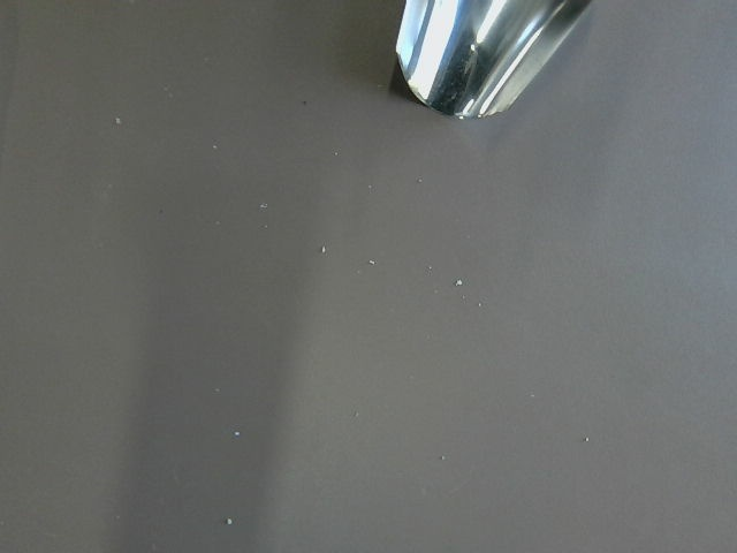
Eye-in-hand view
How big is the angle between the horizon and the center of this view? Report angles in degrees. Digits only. 85
